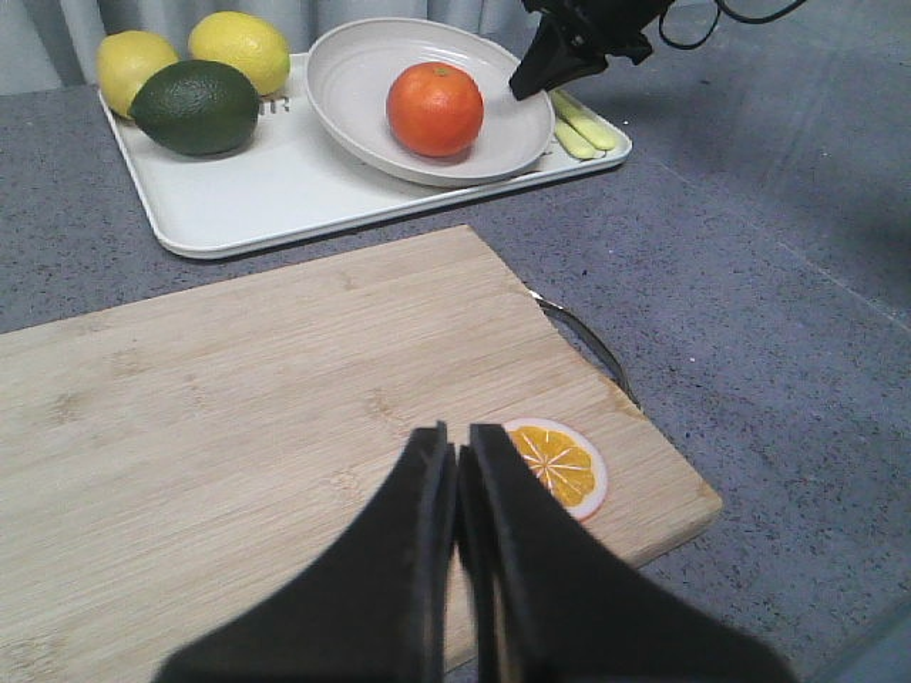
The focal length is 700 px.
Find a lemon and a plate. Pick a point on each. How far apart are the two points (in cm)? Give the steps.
Lemon: pixel (131, 56), depth: about 51.2 cm
Plate: pixel (359, 57), depth: about 59.9 cm
Difference in the image plane: about 15.6 cm
Depth difference = 59.9 - 51.2 = 8.7 cm
Total distance = sqrt(difference in the image plane^2 + depth difference^2) = sqrt(15.6^2 + 8.7^2) = 17.9 cm
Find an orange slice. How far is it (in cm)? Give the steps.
Position in the image: (564, 461)
Edge pixels: (526, 418), (602, 502)
Size in pixels = sqrt((602 - 526)^2 + (502 - 418)^2) = 113 px
Real size: about 5.2 cm
Depth = focal length * real size / size in pixels = 700 * 5.2 / 113 = 32.2 cm
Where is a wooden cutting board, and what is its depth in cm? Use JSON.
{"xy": [197, 434], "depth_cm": 31.8}
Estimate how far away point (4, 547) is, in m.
0.269
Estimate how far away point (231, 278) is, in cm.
42.5
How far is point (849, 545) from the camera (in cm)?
32.3
